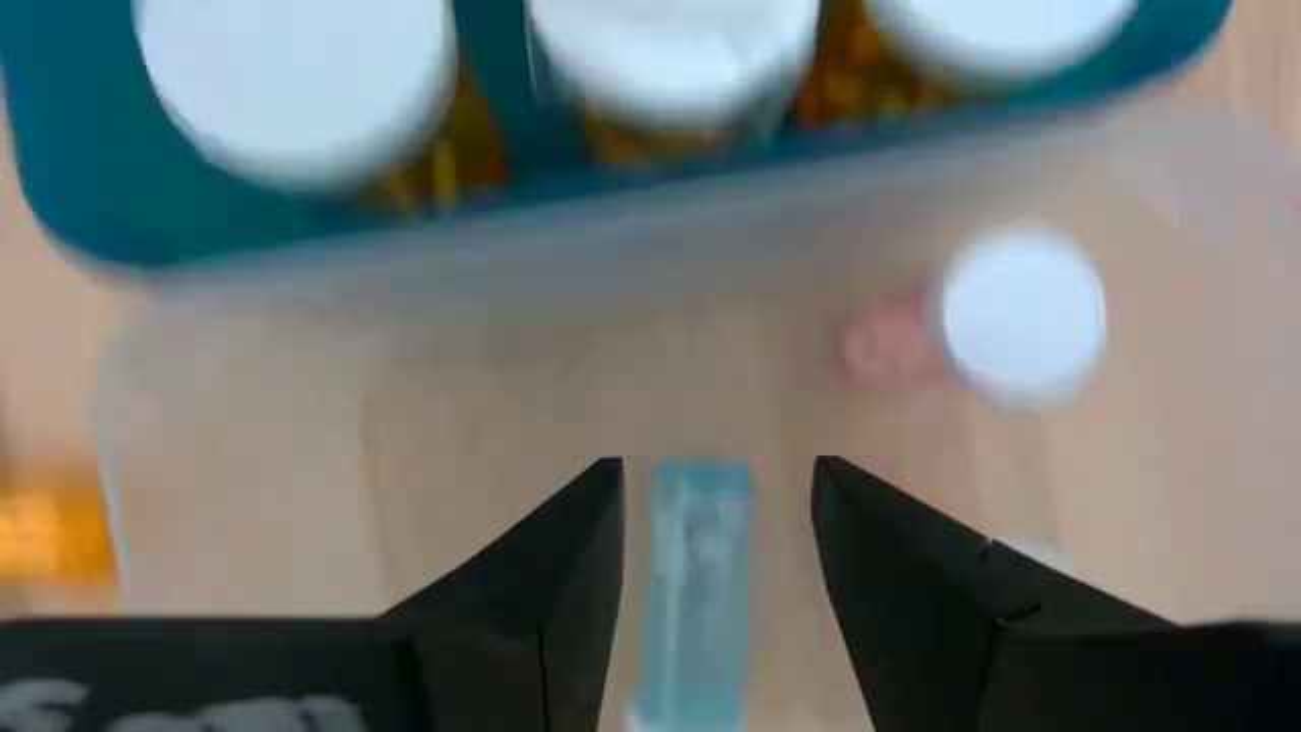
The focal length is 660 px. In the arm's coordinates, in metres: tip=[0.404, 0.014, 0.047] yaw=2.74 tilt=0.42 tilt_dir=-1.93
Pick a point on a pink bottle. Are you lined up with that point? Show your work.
Pink bottle: at (1019, 316)
Where the gripper would land: (700, 455)
Gap right in the picture ~ 0.046 m
Gap up in the picture ~ 0.026 m
Picture right, in the arm's axes = (cos(yaw), sin(yaw)) = (cos(2.74), sin(2.74)) = (-0.920, 0.391)
Picture up, in the arm's axes = (-sin(yaw), cos(yaw)) = (-0.391, -0.920)
Move = gap right * picture right + gap up * picture up = 0.046 * (-0.920, 0.391) + 0.026 * (-0.391, -0.920) = (-0.052, -0.006) m
Goal = tip + move = (0.404, 0.014) + (-0.052, -0.006) = (0.352, 0.008) m
Length of the move = sqrt((-0.052)**2 + (-0.006)**2) = 0.052 m
Lined up (within 0.02 m)? 0.052 >= 0.02, so no
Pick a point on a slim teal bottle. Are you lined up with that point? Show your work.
Slim teal bottle: at (700, 570)
Where the gripper would land: (700, 455)
Gap right in the picture ~ 0.000 m
Gap up in the picture ~ -0.029 m
Picture right, in the arm's axes = (cos(yaw), sin(yaw)) = (cos(2.74), sin(2.74)) = (-0.920, 0.391)
Picture up, in the arm's axes = (-sin(yaw), cos(yaw)) = (-0.391, -0.920)
Move = gap right * picture right + gap up * picture up = 0.000 * (-0.920, 0.391) + (-0.029) * (-0.391, -0.920) = (0.011, 0.027) m
Goal = tip + move = (0.404, 0.014) + (0.011, 0.027) = (0.415, 0.041) m
Length of the move = sqrt(0.011**2 + 0.027**2) = 0.029 m
Lined up (within 0.02 m)? 0.029 >= 0.02, so no
